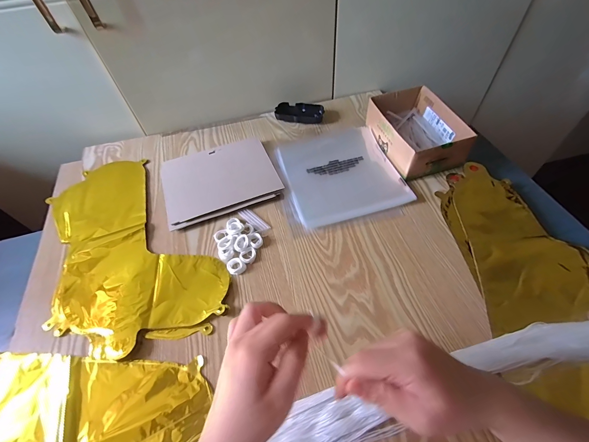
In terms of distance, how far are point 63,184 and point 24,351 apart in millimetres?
333

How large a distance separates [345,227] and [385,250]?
0.248 feet

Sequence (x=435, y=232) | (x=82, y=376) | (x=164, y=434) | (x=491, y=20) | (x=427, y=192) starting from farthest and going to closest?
1. (x=491, y=20)
2. (x=427, y=192)
3. (x=435, y=232)
4. (x=82, y=376)
5. (x=164, y=434)

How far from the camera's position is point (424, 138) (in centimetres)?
57.7

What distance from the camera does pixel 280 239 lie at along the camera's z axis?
1.579 feet

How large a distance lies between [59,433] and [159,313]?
0.536 feet

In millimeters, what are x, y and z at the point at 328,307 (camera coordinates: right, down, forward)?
(49, 124, 408)

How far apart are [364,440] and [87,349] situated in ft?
1.243

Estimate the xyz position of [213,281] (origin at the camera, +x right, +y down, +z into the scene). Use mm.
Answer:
(-125, 93, 438)

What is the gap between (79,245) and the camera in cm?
49.6

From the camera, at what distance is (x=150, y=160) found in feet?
2.041

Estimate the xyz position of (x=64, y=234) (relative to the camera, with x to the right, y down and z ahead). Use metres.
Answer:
(-0.418, 0.024, 0.518)

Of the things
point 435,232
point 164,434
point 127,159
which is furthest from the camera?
point 127,159

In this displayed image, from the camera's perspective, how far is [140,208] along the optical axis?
0.538 meters

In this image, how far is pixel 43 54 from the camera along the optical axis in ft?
2.035

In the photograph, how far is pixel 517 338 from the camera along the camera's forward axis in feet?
1.168

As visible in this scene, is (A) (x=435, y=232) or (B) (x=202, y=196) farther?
(B) (x=202, y=196)

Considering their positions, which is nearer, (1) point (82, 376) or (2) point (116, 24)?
(1) point (82, 376)

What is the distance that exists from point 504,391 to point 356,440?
0.596 feet

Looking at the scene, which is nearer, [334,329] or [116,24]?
[334,329]

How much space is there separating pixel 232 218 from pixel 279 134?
0.831 ft

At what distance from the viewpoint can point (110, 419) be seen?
34.3 centimetres

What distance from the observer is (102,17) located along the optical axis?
489 millimetres
